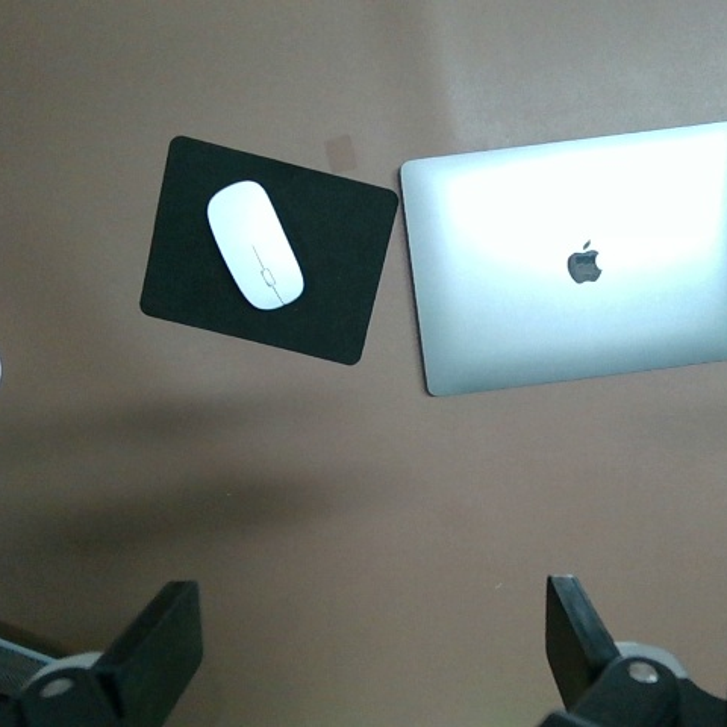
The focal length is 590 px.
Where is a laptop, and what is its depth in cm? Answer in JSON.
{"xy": [585, 258], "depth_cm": 52.4}
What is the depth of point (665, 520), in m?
0.572
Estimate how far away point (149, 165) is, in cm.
51.0
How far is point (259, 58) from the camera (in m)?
0.497
